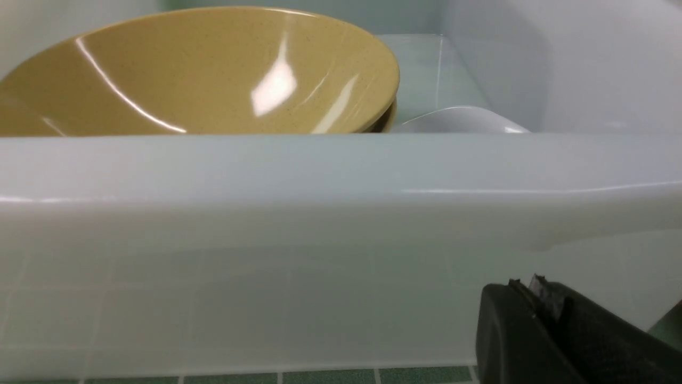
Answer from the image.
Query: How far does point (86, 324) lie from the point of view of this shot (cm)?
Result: 18.2 cm
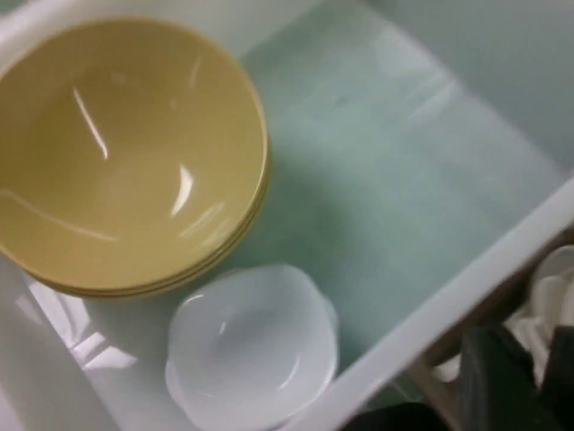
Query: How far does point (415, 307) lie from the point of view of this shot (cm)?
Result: 44.2 cm
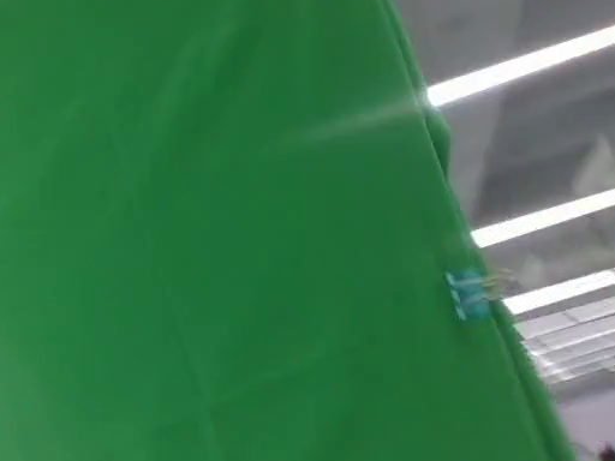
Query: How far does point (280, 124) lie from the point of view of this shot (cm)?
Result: 79.1 cm
